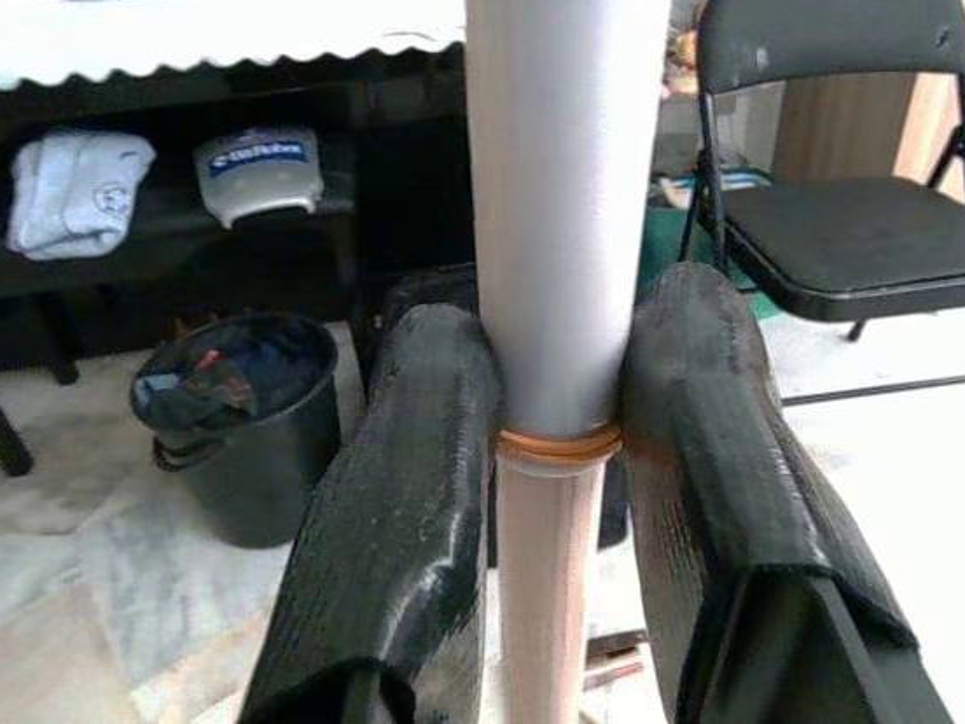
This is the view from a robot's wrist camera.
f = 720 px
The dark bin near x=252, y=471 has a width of 24.9 centimeters.
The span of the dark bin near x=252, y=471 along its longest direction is 35.5 centimeters.
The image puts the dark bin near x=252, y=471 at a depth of 101.1 centimeters.
